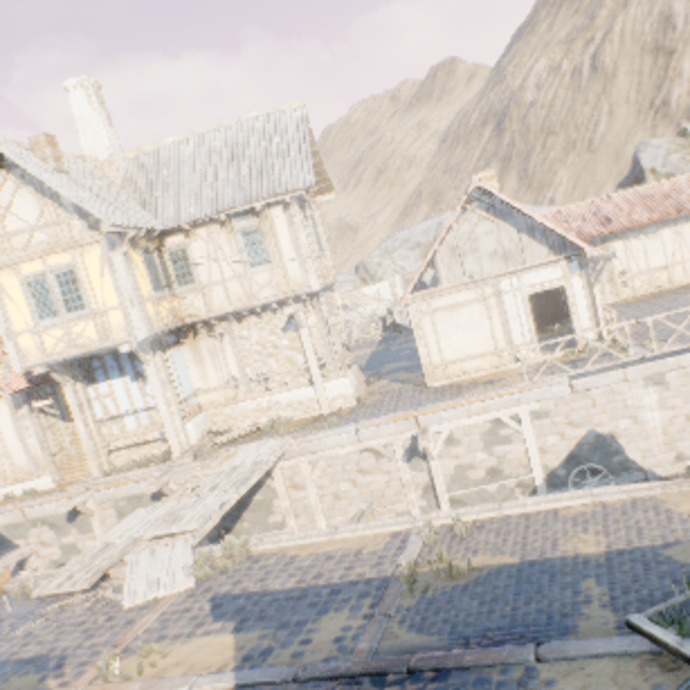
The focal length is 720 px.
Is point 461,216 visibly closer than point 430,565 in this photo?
No

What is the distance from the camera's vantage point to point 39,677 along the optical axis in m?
10.4

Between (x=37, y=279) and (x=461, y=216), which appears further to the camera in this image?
(x=461, y=216)

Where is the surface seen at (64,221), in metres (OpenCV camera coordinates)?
(-7.64, -3.33, 20.45)

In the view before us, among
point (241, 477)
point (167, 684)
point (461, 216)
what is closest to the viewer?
point (167, 684)

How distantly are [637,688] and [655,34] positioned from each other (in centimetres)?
7593

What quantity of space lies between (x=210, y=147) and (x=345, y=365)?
8421 mm

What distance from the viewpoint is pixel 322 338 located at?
23.8 meters

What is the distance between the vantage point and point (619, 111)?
67434 millimetres

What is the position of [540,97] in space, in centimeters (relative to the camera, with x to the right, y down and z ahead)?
(2188, -2724, 8000)

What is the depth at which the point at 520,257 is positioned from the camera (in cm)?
2230

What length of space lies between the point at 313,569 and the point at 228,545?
7.91 ft

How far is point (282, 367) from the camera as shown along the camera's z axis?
24.1 meters

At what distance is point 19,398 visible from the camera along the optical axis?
23625 mm

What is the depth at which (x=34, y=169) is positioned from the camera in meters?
19.6

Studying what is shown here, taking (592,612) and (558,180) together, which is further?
(558,180)

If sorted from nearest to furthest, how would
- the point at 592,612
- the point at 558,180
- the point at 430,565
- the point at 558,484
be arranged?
the point at 592,612
the point at 430,565
the point at 558,484
the point at 558,180

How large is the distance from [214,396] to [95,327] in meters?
5.13

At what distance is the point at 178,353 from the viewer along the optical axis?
24.1 m

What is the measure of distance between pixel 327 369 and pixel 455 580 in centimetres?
1452

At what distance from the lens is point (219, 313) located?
925 inches

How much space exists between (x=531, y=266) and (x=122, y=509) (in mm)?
14432

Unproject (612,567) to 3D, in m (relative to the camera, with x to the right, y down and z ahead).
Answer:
(3.45, 2.88, 8.92)
